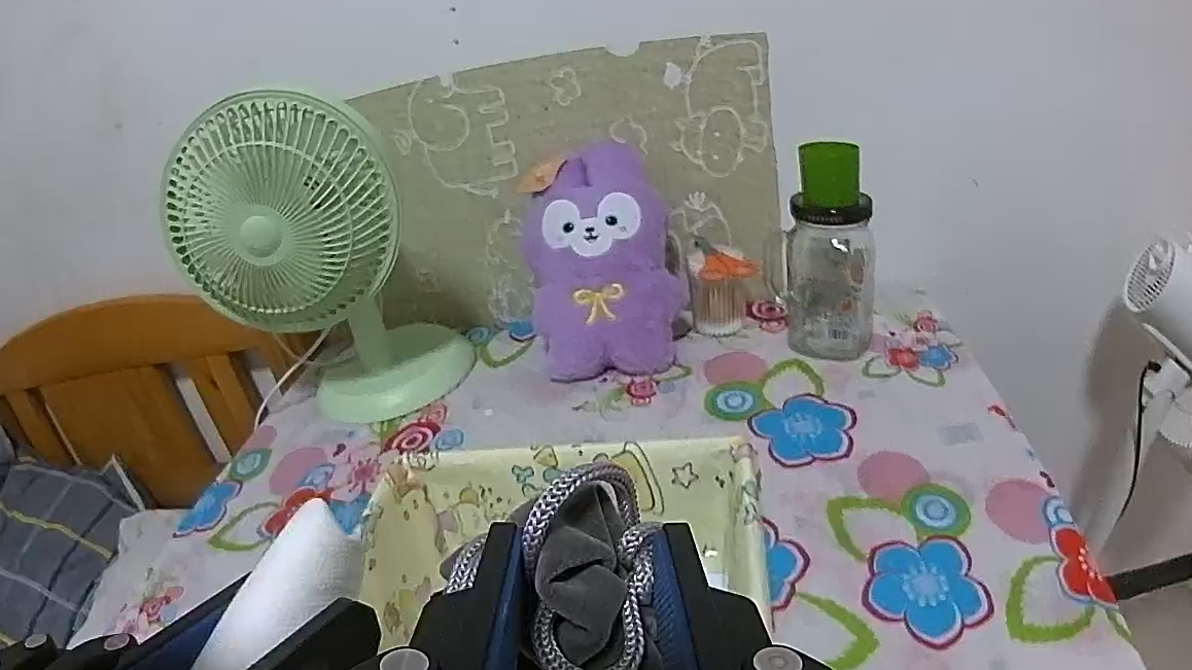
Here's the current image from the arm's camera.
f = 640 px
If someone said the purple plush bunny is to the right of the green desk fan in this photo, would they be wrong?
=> no
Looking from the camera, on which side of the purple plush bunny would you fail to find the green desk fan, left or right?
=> right
